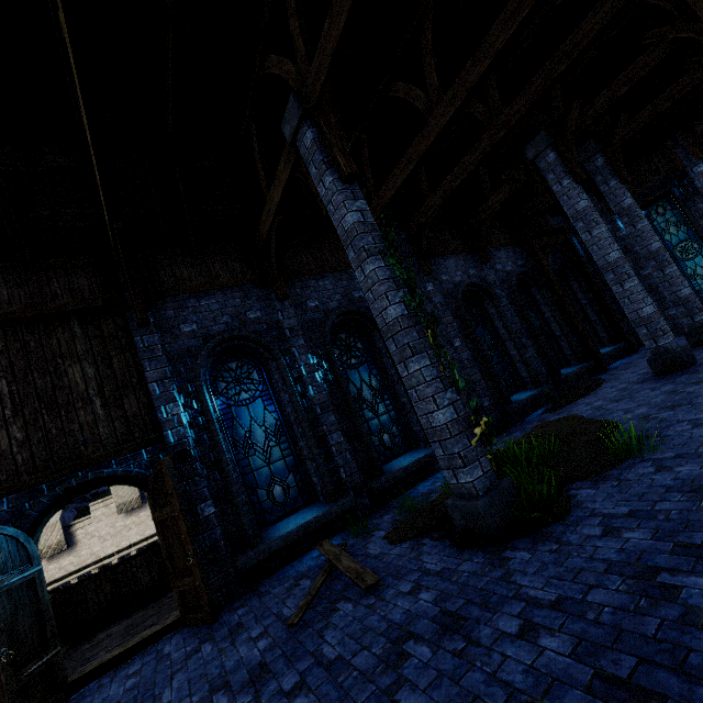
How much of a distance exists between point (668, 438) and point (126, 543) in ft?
88.8

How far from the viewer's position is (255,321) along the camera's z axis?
26.7 feet

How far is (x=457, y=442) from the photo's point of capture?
4.61 metres

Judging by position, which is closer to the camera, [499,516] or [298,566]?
[499,516]

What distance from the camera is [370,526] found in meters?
6.86

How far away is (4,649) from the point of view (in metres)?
4.46

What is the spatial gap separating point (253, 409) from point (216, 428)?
1.18 m

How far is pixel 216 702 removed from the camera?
348 centimetres

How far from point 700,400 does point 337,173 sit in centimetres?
722

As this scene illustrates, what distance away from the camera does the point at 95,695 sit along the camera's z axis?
15.5 ft

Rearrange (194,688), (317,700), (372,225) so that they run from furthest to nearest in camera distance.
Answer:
(372,225) → (194,688) → (317,700)

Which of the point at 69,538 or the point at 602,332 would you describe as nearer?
the point at 602,332

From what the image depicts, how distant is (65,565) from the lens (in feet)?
66.5

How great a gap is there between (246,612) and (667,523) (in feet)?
18.1

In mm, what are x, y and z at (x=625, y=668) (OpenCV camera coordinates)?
(1664, 1925, 2135)

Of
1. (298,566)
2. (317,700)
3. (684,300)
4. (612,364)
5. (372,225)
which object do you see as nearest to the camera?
(317,700)

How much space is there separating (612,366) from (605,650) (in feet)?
47.3

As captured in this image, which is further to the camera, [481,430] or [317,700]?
[481,430]

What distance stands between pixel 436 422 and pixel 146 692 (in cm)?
483

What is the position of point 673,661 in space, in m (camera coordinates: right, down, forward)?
(1.88, 1.81, 2.05)

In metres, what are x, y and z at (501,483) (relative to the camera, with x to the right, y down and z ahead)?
(1.97, 1.74, 4.61)

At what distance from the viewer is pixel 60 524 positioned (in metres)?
20.4

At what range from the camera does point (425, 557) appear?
15.2 feet
